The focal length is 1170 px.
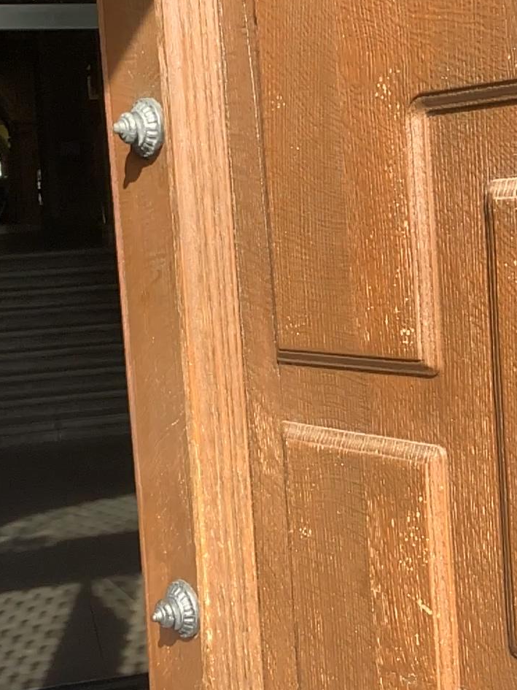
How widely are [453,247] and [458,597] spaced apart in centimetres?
29

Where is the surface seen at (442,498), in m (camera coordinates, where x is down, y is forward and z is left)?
(0.13, 0.98, -0.15)

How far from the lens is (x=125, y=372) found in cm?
129

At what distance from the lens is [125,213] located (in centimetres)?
126

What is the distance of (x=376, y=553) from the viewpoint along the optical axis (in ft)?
3.40

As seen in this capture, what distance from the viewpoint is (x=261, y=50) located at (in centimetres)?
107

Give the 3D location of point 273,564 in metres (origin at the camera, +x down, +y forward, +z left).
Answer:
(0.22, 1.17, -0.01)

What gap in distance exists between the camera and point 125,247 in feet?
4.15

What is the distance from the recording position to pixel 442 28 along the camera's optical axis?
897mm

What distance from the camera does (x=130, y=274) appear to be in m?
1.28

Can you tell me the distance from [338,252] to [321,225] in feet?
0.10

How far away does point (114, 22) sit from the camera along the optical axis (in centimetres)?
125

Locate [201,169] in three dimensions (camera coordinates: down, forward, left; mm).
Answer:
(-173, 1155, 56)

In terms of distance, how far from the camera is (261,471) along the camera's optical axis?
116 centimetres
